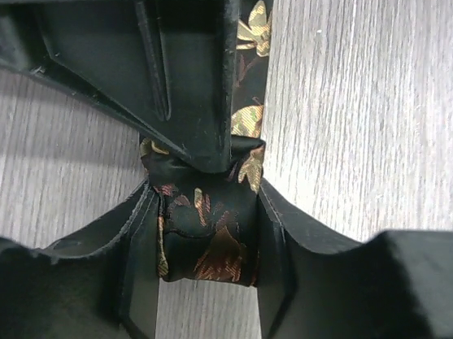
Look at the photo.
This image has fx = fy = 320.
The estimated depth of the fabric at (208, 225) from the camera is 11.8 cm.
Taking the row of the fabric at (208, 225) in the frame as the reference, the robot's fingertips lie above it.
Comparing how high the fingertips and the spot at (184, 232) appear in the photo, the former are higher.
